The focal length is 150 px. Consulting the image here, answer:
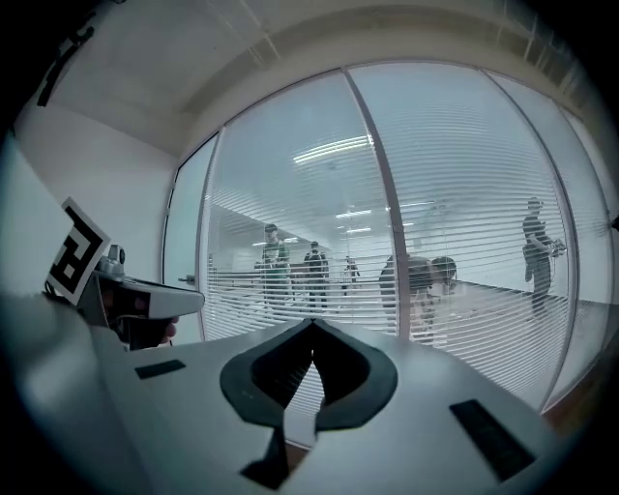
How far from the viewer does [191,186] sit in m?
0.988

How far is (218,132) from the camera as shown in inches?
38.00

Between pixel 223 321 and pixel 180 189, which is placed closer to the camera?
pixel 223 321

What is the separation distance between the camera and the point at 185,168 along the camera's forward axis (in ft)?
3.788

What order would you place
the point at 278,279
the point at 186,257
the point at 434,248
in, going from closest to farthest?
the point at 434,248 < the point at 278,279 < the point at 186,257

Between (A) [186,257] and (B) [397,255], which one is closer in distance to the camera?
(B) [397,255]

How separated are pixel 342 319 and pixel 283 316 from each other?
22.5cm

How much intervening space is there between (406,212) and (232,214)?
0.774 metres

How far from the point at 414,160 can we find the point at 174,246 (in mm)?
1687

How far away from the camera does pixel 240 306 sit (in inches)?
24.28

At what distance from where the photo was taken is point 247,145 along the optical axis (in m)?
0.753

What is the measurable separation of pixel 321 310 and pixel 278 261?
247 millimetres

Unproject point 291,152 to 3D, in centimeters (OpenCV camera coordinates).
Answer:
(-8.8, -43.5, 60.6)

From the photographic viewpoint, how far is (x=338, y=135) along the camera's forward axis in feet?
1.722

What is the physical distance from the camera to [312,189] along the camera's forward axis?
542 millimetres

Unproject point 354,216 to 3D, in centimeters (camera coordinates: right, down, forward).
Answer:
(14.6, -10.0, 46.9)

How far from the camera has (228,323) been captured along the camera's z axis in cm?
63.9

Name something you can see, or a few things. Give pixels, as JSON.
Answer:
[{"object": "blinds", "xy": [455, 250]}]
